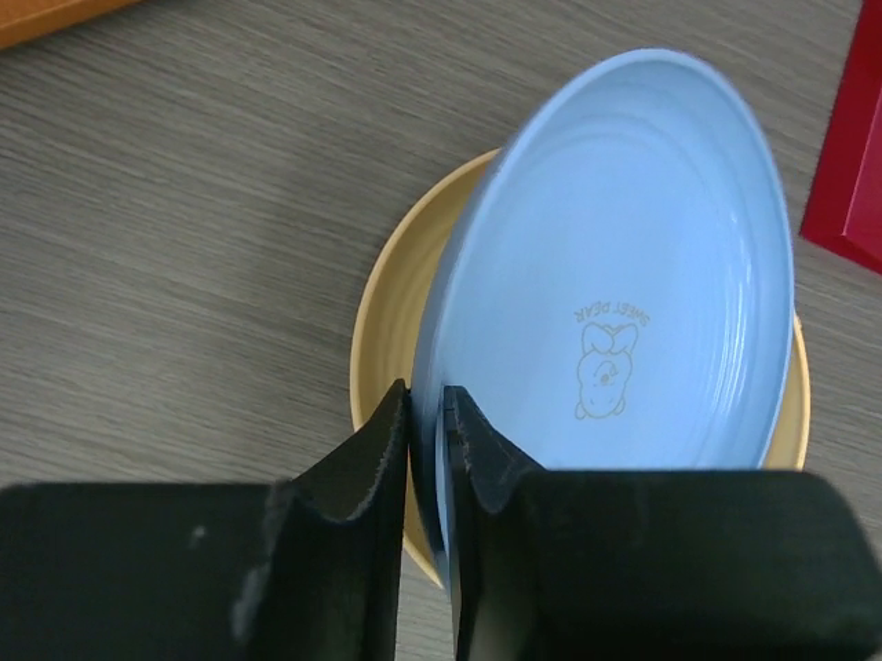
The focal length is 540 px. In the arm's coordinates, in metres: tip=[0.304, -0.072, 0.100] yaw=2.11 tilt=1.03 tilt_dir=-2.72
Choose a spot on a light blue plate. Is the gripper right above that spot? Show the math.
Light blue plate: pixel (611, 303)
Where the gripper would land: (430, 399)
Gap right in the picture ≈ 0.071 m
Gap up in the picture ≈ 0.035 m
Picture right, in the arm's axes = (cos(yaw), sin(yaw)) = (cos(2.11), sin(2.11)) = (-0.513, 0.858)
Picture up, in the arm's axes = (-sin(yaw), cos(yaw)) = (-0.858, -0.513)
Move = gap right × picture right + gap up × picture up = 0.071 × (-0.513, 0.858) + 0.035 × (-0.858, -0.513) = (-0.066, 0.043) m
Goal = tip + move = (0.304, -0.072) + (-0.066, 0.043) = (0.238, -0.029) m
Distance to move = √((-0.066)² + 0.043²) = 0.079 m
Lined up (within 0.02 m)? 0.079 ≥ 0.02, so no
